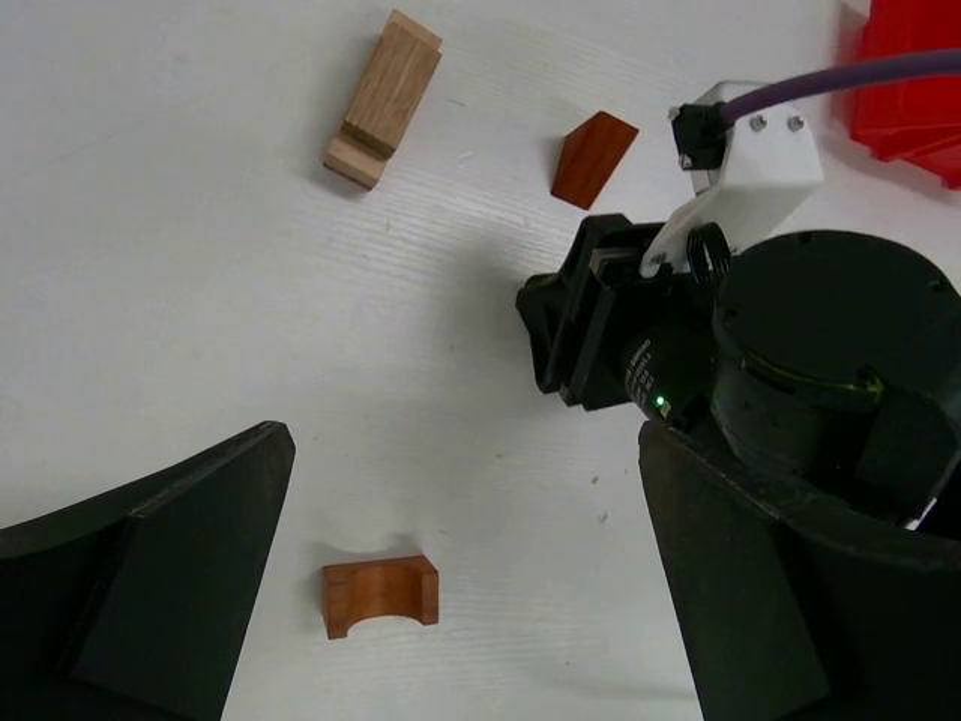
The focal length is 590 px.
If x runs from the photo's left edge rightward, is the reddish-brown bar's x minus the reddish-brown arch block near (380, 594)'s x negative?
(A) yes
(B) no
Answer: (B) no
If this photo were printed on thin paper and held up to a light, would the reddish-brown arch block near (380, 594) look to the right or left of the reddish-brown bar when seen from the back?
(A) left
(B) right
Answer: (B) right
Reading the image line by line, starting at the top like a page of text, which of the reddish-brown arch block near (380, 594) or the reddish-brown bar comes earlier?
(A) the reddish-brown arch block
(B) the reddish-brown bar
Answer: (B) the reddish-brown bar
